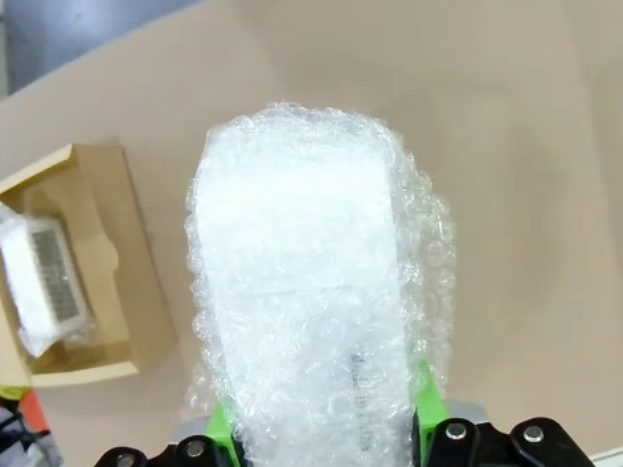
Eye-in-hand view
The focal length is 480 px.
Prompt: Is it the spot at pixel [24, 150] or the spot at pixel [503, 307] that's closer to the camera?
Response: The spot at pixel [503, 307]

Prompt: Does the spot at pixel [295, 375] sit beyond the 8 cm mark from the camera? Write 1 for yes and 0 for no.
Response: 1

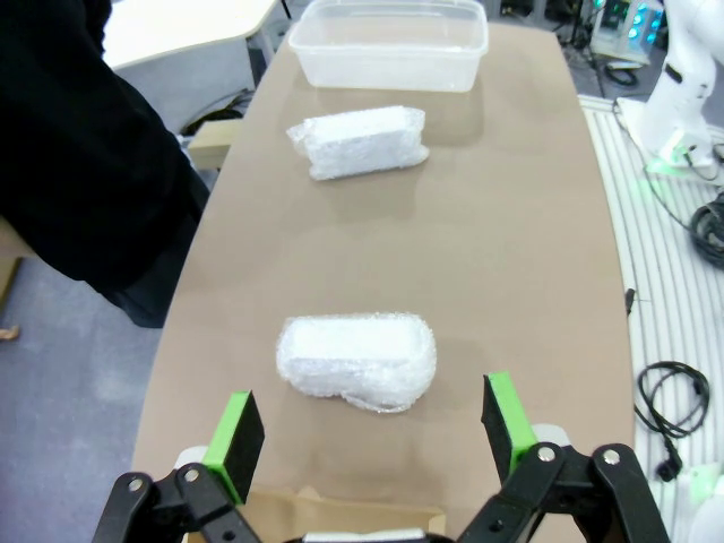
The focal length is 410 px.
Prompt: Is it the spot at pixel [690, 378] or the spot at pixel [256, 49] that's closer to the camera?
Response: The spot at pixel [690, 378]

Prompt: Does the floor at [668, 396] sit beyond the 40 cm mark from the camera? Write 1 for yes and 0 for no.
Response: 1

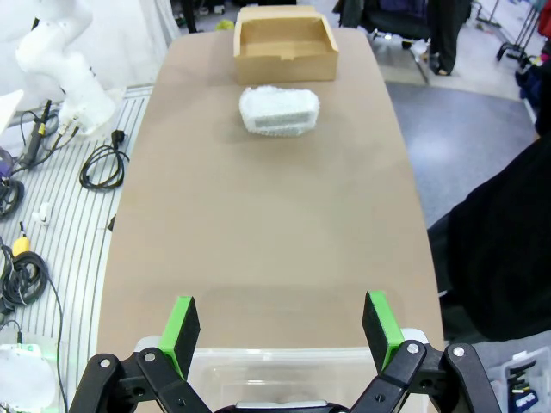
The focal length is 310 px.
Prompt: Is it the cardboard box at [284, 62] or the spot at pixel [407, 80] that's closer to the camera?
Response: The cardboard box at [284, 62]

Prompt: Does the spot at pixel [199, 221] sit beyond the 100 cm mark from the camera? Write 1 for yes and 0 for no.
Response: 0

